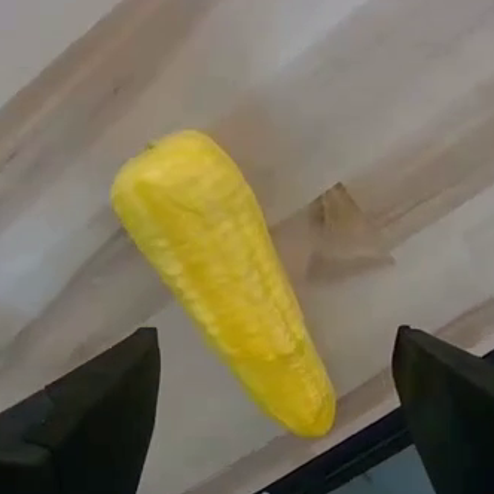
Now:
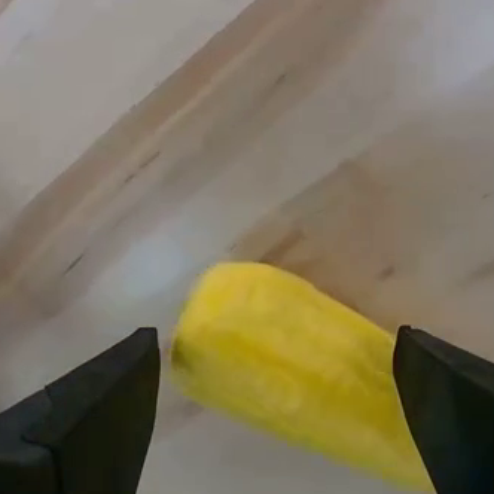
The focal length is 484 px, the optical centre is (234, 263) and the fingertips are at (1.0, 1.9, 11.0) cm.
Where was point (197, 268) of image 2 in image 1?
[64, 243]
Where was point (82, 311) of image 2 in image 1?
out of view
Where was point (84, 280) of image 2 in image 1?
out of view
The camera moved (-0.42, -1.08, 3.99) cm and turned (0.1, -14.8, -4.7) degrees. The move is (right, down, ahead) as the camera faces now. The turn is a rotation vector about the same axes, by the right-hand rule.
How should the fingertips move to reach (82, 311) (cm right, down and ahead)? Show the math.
Match in image 1: out of view, so can't triangulate
Depth by eye ≈ 16.3 cm
Right of the camera = (x - centre x) × depth / focal length = (82 - 234) × 16.3 / 484 = -5.1 cm
Down from the camera = (y - centre y) × depth / focal length = (311 - 263) × 16.3 / 484 = 1.6 cm
Offset = (right, down, depth) - fingertips = (-5.1, 1.6, 16.3) - (1.0, 1.9, 11.0) = (-6.1, -0.3, 5.3) cm
If I closed now, would that point be between the fingertips? no
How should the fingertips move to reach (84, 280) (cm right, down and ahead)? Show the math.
Match in image 1: out of view, so can't triangulate
Depth by eye ≈ 15.9 cm
Right of the camera = (x - centre x) × depth / focal length = (84 - 234) × 15.9 / 484 = -4.9 cm
Down from the camera = (y - centre y) × depth / focal length = (280 - 263) × 15.9 / 484 = 0.6 cm
Offset = (right, down, depth) - fingertips = (-4.9, 0.6, 15.9) - (1.0, 1.9, 11.0) = (-5.9, -1.3, 4.9) cm
If I closed now, would that point be between the fingertips? no
